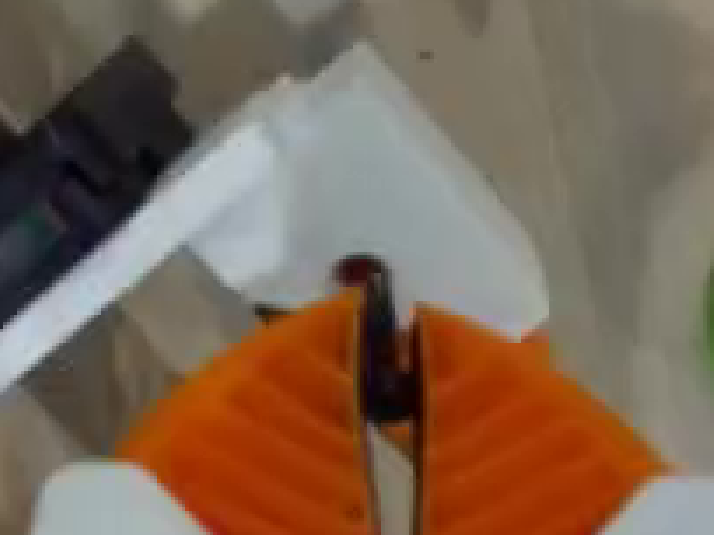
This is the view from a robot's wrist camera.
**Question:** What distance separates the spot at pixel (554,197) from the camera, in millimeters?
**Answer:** 397 millimetres

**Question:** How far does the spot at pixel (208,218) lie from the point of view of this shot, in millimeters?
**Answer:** 207 millimetres

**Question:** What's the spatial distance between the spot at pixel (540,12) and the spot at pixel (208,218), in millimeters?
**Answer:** 201 millimetres

